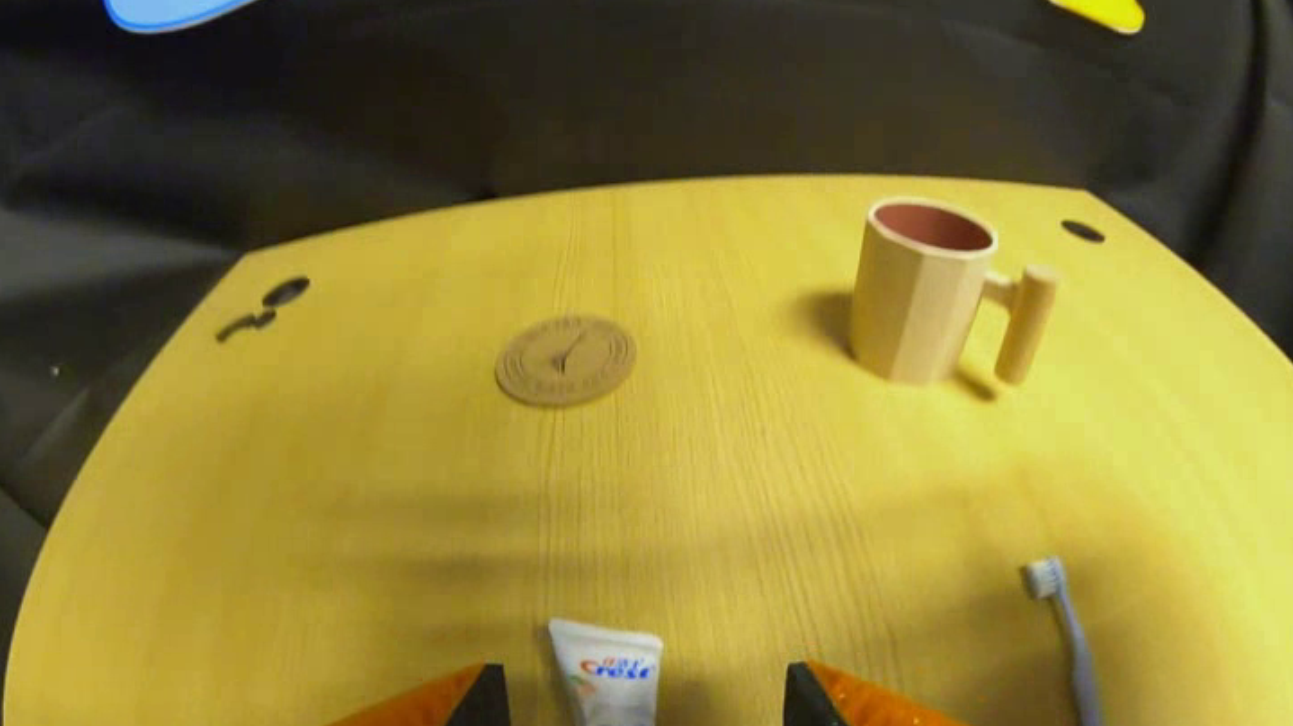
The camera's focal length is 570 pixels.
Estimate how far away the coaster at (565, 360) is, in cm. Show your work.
True size ≈ 9.2 cm
Edge pixels: (497, 362), (633, 362)
Apparent size = 633 - 497 = 136 px
Depth = focal length × true size / apparent size = 570 × 9.2 / 136 = 38.6 cm
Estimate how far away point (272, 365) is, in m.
0.39
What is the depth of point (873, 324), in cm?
33.0
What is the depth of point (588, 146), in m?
0.51
